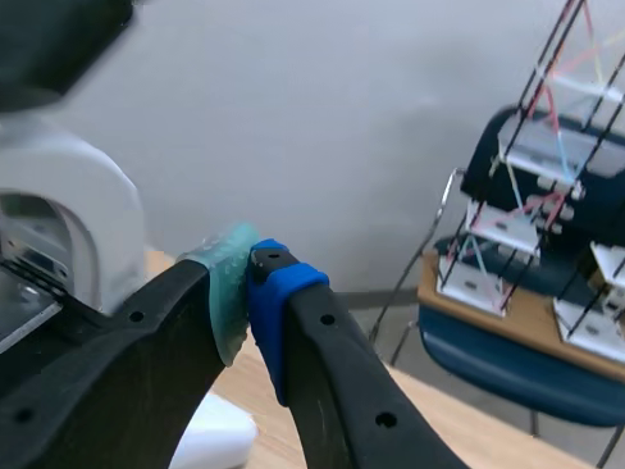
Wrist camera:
### Estimate the distance between the camera and point (322,153). Use metres.
1.363 metres

### Point (561,294) is how far from the camera? Use metres.
1.264 metres

### Judge whether point (539,323) lies more than 0.6 metres away from the camera.
Yes

### Which sits in front relative to the camera, point (446,273) or point (587,164)?
Point (587,164)

